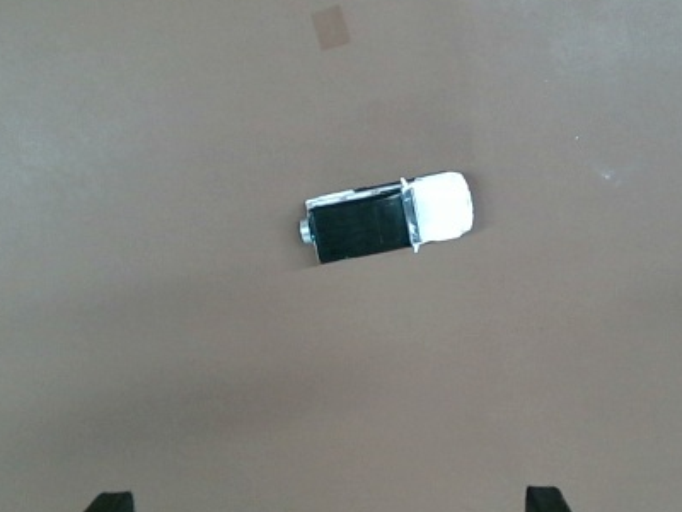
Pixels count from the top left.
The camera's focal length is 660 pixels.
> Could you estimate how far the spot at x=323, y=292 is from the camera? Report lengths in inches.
It's 22 in away.
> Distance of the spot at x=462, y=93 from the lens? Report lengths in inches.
Close to 20 in.
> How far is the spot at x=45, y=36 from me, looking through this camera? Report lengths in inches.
Its depth is about 21 in.
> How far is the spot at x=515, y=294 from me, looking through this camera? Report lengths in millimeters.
535 mm.
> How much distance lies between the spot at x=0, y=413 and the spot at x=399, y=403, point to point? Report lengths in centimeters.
Around 35 cm.
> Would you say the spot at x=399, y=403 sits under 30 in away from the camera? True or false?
true
